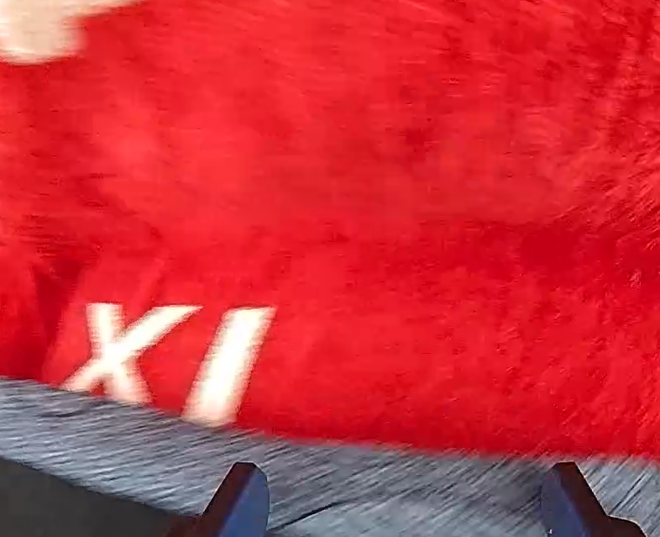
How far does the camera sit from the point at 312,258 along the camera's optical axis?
0.643ft

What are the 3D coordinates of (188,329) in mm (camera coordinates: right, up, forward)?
(-57, -23, 202)

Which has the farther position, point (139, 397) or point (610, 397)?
point (139, 397)

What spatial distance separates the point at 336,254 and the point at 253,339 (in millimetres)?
44

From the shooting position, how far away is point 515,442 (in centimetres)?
14.8

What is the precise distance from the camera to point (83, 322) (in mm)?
227

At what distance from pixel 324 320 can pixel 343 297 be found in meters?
0.01

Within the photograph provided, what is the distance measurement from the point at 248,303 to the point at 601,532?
0.15 meters

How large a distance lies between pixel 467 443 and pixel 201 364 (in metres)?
0.10

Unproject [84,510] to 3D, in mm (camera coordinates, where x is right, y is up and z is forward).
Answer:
(-105, -94, 179)

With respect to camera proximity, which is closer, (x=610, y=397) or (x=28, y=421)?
(x=610, y=397)

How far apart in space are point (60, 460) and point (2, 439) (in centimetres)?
4.6

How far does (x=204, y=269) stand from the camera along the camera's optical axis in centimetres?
21.1

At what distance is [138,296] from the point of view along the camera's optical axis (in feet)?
0.72

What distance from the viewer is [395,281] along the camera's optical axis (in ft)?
0.60

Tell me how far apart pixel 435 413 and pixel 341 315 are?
4.8 centimetres

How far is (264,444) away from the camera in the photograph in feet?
0.56

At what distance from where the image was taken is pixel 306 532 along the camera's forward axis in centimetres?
15.1

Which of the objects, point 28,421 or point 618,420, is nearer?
point 618,420

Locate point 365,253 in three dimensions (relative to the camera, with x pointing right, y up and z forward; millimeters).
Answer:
(13, 6, 190)

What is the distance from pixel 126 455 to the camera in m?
0.19
